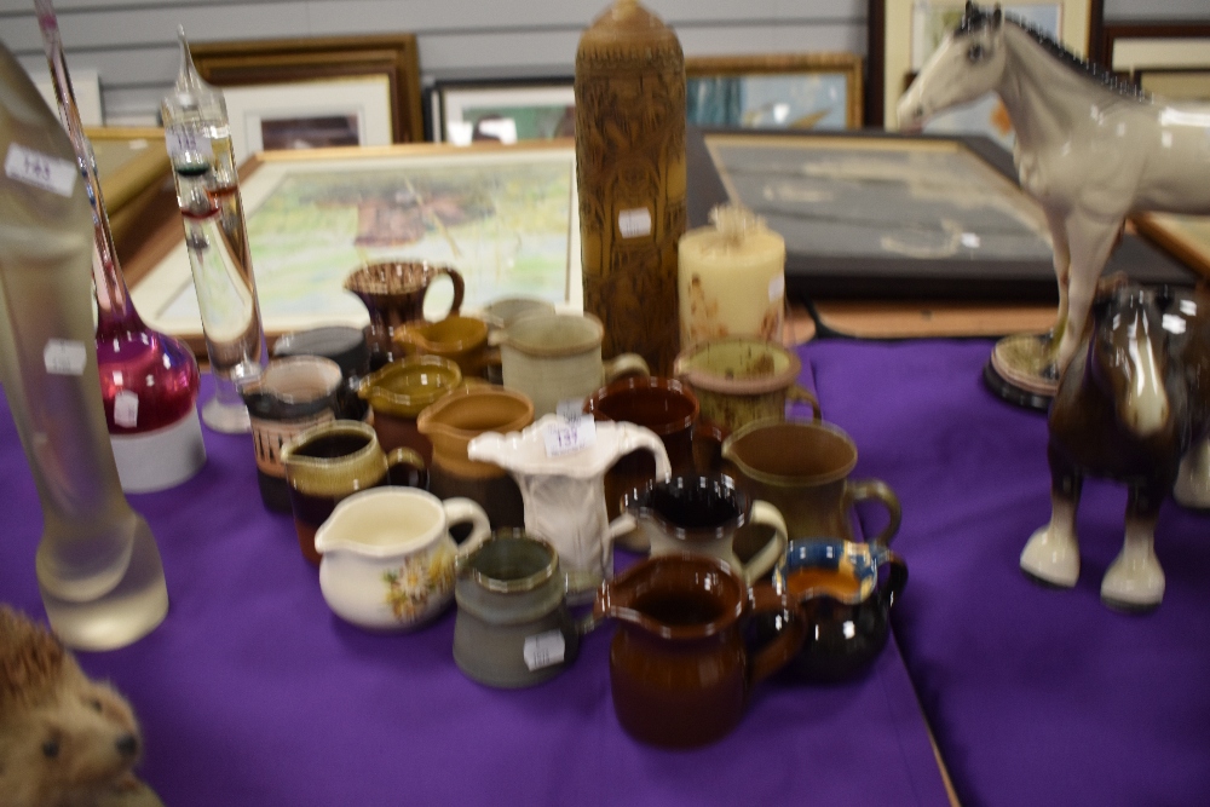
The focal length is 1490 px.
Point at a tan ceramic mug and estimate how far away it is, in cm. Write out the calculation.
Pixel: (559, 359)
Opposite edges: (500, 355), (646, 365)
Apparent size = sqrt((646 - 500)^2 + (365 - 355)^2) = 146 px
True size: about 10.5 cm
Depth = focal length * true size / apparent size = 1490 * 10.5 / 146 = 107.2 cm
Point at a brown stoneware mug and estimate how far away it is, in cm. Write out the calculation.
Pixel: (687, 646)
Opposite edges: (651, 743), (721, 561)
Apparent size = sqrt((721 - 651)^2 + (743 - 561)^2) = 195 px
True size: about 11.2 cm
Depth = focal length * true size / apparent size = 1490 * 11.2 / 195 = 85.6 cm
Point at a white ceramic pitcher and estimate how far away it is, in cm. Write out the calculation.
Pixel: (569, 485)
Opposite edges: (489, 432), (624, 531)
Apparent size = sqrt((624 - 489)^2 + (531 - 432)^2) = 167 px
True size: about 10.6 cm
Depth = focal length * true size / apparent size = 1490 * 10.6 / 167 = 94.6 cm
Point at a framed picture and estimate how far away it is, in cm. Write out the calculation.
Pixel: (896, 217)
Opposite edges: (692, 169), (1190, 278)
Apparent size = sqrt((1190 - 692)^2 + (278 - 169)^2) = 510 px
True size: about 51.9 cm
Depth = focal length * true size / apparent size = 1490 * 51.9 / 510 = 151.6 cm
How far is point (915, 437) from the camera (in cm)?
116.3
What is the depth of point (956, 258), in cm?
139.5
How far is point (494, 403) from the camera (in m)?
1.04
